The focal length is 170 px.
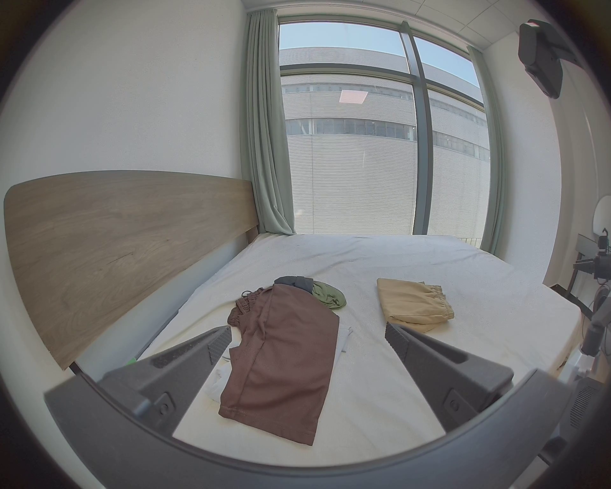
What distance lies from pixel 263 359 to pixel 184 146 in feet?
2.895

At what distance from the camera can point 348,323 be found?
0.462 m

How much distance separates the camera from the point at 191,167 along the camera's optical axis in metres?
0.651

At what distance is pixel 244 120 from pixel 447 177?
6.583ft

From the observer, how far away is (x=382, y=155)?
1.370m

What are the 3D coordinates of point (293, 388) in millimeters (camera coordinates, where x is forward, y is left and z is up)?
(257, 23, -280)

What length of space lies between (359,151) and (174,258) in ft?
5.262

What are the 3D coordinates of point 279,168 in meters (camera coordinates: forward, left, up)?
(1.268, 0.207, 0.622)

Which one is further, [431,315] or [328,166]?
[328,166]

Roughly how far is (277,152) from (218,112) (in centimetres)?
54.8

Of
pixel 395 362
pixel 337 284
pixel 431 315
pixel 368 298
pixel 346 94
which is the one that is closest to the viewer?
pixel 395 362

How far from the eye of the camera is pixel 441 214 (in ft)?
4.641

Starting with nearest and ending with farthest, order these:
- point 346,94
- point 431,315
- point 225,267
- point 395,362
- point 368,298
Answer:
1. point 395,362
2. point 431,315
3. point 368,298
4. point 225,267
5. point 346,94

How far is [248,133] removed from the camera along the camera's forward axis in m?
1.147

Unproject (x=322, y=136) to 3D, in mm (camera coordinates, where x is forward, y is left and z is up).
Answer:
(1340, -161, 994)

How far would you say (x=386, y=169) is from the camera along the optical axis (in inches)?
55.44

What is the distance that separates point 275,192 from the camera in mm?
1316

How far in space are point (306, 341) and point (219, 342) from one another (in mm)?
337

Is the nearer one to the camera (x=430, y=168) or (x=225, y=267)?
(x=225, y=267)

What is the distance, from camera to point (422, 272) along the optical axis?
0.720 m

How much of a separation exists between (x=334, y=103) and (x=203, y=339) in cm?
183.4

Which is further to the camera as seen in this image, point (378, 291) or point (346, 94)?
point (346, 94)

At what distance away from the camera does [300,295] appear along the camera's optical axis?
0.524 metres
